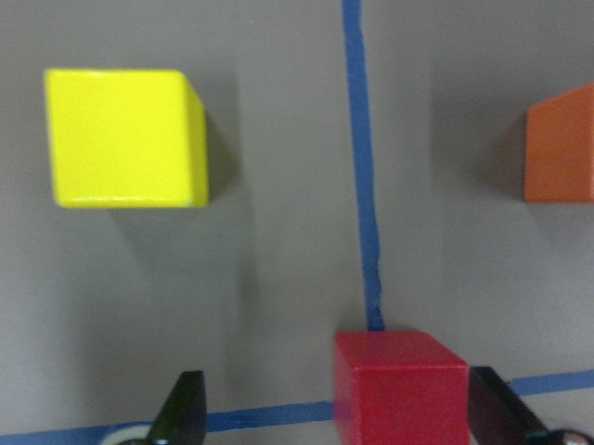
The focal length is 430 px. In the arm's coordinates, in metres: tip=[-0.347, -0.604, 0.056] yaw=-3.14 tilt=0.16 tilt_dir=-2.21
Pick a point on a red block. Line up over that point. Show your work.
Red block: at (401, 385)
Spot straight below the gripper: (314, 340)
Error right in the picture ≈ 0.030 m
Error up in the picture ≈ -0.007 m
Picture right, in the arm's axes = (cos(yaw), sin(yaw)) = (cos(-3.14), sin(-3.14)) = (-1.000, -0.002)
Picture up, in the arm's axes = (-sin(yaw), cos(yaw)) = (0.002, -1.000)
Move = error right × picture right + error up × picture up = 0.030 × (-1.000, -0.002) + (-0.007) × (0.002, -1.000) = (-0.030, 0.007) m
Target = tip + move = (-0.347, -0.604) + (-0.030, 0.007) = (-0.377, -0.597) m
Length of the move = √((-0.030)² + 0.007²) = 0.031 m
Lined up already (within 0.02 m)? 0.031 ≥ 0.02, so no
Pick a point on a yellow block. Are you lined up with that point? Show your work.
Yellow block: at (128, 127)
Spot straight below the gripper: (314, 340)
Error right in the picture ≈ -0.072 m
Error up in the picture ≈ 0.094 m
Picture right, in the arm's axes = (cos(yaw), sin(yaw)) = (cos(-3.14), sin(-3.14)) = (-1.000, -0.002)
Picture up, in the arm's axes = (-sin(yaw), cos(yaw)) = (0.002, -1.000)
Move = error right × picture right + error up × picture up = -0.072 × (-1.000, -0.002) + 0.094 × (0.002, -1.000) = (0.072, -0.094) m
Target = tip + move = (-0.347, -0.604) + (0.072, -0.094) = (-0.275, -0.698) m
Length of the move = √(0.072² + (-0.094)²) = 0.118 m
Lined up (within 0.02 m)? 0.118 ≥ 0.02, so no
